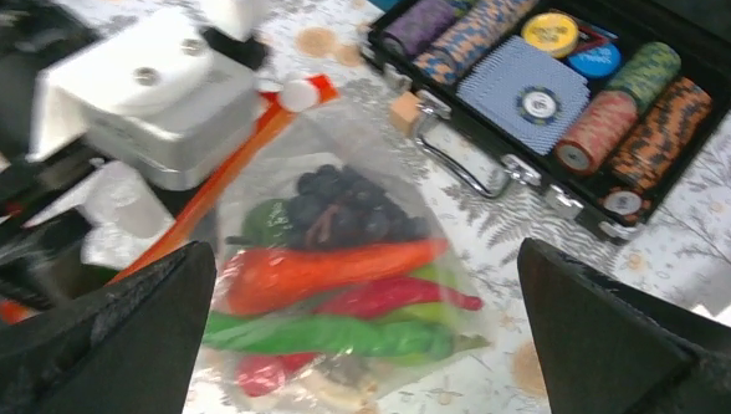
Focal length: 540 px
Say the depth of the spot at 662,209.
Approximately 18.1 inches.
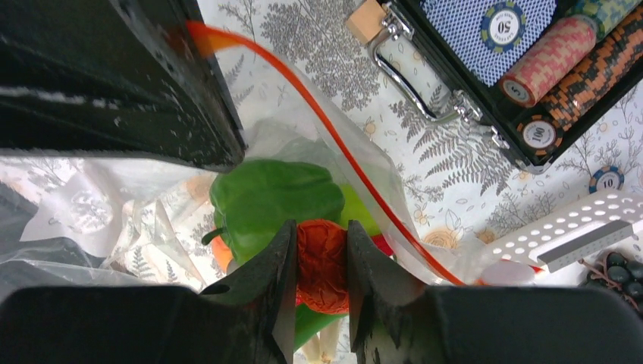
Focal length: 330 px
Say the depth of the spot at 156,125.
Approximately 3.6 inches.
